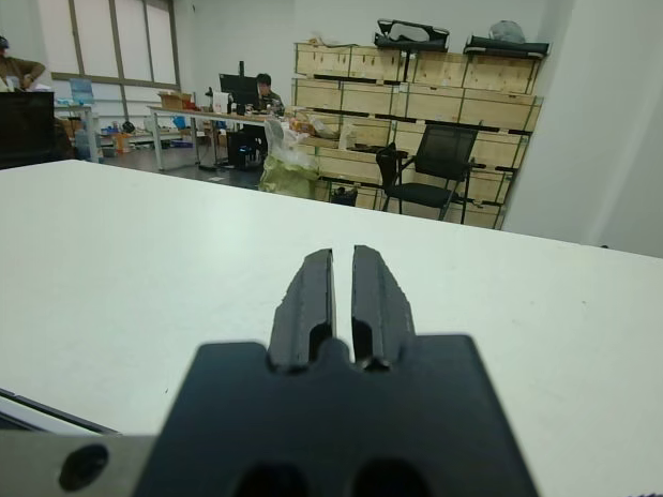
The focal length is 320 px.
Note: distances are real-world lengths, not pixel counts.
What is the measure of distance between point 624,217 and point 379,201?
165.3 cm

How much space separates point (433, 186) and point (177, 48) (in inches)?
185.81

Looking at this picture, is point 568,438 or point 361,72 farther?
point 361,72

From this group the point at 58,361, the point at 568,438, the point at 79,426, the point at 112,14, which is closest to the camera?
the point at 79,426

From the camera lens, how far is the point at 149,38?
4724mm

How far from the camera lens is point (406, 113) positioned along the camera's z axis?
8.379 feet

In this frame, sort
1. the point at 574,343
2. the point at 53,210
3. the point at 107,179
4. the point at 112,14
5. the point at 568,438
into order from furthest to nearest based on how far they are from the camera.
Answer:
the point at 112,14, the point at 107,179, the point at 53,210, the point at 574,343, the point at 568,438

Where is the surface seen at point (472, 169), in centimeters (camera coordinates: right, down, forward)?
(108.0, -60.0, 242.7)

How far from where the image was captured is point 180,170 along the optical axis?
3.512 m

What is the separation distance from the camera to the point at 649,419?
0.199 metres

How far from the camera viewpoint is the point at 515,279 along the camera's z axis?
384 mm

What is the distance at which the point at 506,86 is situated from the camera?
2.351 metres

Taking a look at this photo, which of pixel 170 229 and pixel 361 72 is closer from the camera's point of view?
pixel 170 229

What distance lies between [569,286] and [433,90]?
2.453 metres

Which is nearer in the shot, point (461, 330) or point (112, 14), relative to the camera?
point (461, 330)

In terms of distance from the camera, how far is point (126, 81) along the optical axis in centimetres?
455.8

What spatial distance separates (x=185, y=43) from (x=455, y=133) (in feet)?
14.697

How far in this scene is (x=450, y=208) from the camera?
2525mm

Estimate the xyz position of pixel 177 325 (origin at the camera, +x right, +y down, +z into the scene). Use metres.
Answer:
(-0.126, 0.063, 0.262)

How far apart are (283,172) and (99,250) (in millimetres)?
2158

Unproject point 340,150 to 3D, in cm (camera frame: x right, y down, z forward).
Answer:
(7.2, -79.6, 263.9)

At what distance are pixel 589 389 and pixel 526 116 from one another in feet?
8.399

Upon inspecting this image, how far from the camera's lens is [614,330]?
29.5 centimetres
